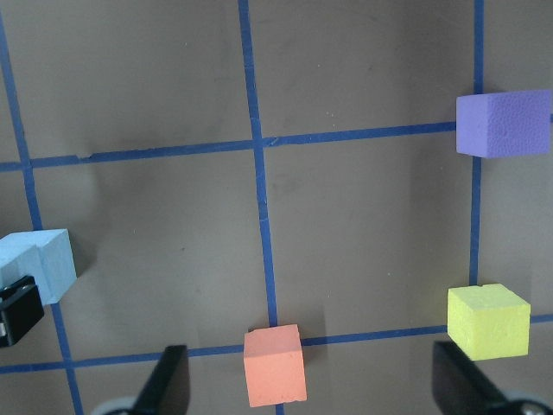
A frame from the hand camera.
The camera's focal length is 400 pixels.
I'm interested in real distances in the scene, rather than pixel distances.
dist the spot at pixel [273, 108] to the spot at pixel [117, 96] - 16 cm
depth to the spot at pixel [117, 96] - 41 cm
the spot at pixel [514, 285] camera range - 47 cm
